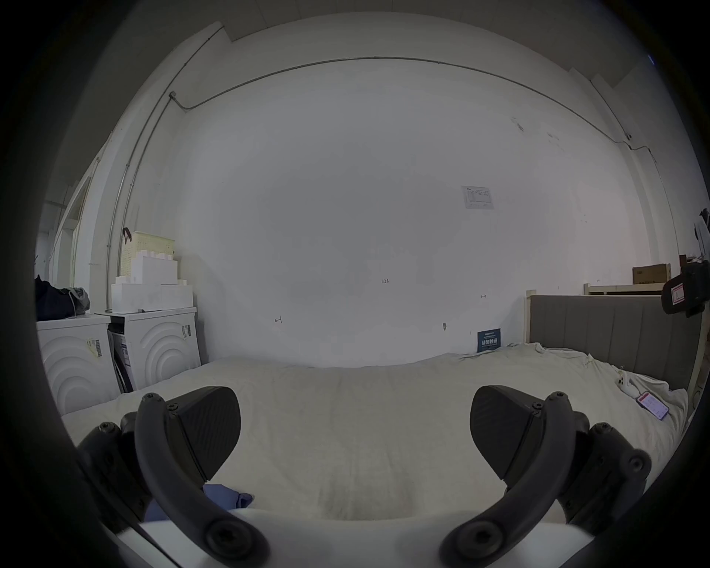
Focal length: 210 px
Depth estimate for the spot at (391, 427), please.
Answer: Around 506 mm
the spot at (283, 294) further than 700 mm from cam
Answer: Yes
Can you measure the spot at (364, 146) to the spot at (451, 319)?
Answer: Around 1218 mm
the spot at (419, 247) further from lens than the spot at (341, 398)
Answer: Yes
